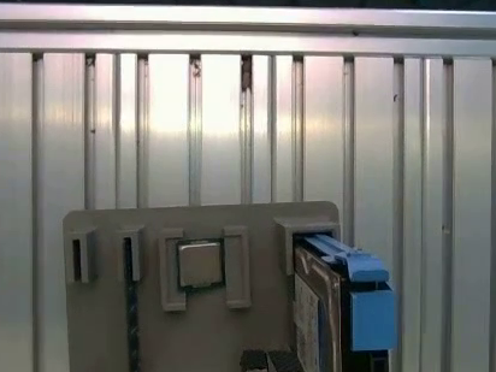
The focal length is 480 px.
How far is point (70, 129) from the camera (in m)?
0.363
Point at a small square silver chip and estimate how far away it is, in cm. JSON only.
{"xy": [200, 265], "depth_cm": 35.0}
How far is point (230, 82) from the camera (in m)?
0.368
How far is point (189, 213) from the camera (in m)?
0.358
